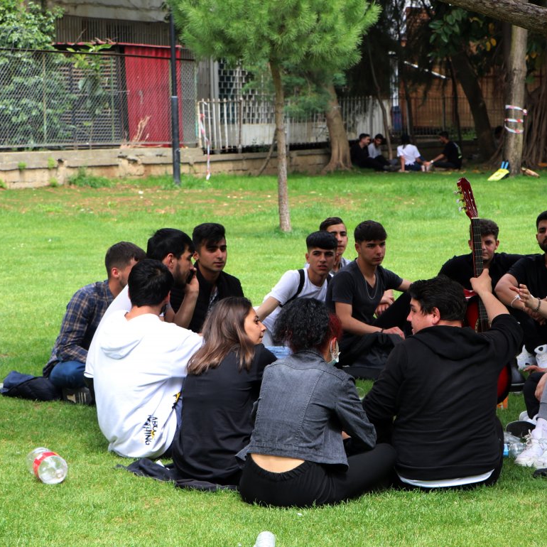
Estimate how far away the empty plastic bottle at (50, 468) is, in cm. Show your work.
Opposite edges: (28, 466), (67, 466)
True span ≈ 20.3 cm
Apparent span = 67 − 28 = 39 px
Focal length ≈ 950 px
Depth = focal length × true span / apparent span = 950 × 20.3 / 39 = 494.5 cm
